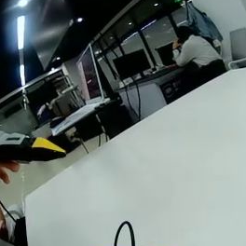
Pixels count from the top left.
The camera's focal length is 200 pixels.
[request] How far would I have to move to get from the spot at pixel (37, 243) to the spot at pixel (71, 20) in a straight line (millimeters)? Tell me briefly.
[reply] approx 619mm
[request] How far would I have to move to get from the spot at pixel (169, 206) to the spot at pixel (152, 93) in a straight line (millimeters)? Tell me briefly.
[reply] approx 2045mm
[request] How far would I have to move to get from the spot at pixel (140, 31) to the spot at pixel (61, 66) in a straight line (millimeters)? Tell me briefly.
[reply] approx 2315mm
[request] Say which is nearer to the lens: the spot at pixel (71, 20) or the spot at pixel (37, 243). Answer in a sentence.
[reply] The spot at pixel (37, 243) sits closer.
